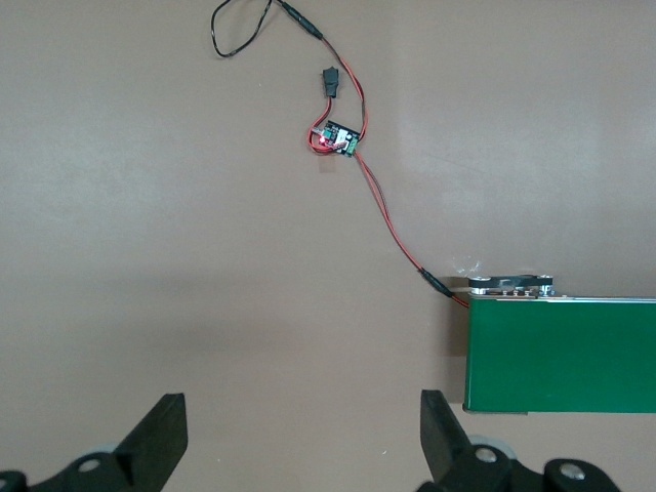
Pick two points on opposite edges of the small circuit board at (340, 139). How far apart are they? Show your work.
Actual size ≈ 5.1 cm
Edge pixels: (321, 131), (355, 145)
Size in pixels = sqrt((355 - 321)^2 + (145 - 131)^2) = 37 px
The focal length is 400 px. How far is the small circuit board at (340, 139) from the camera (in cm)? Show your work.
Distance = focal length * actual size / size in pixels = 400 * 5.1 / 37 = 55.1 cm
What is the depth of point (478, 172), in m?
0.56
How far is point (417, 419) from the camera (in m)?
0.59
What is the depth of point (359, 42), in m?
0.54
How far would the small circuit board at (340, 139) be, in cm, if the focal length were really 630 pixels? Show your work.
Distance = focal length * actual size / size in pixels = 630 * 5.1 / 37 = 86.8 cm
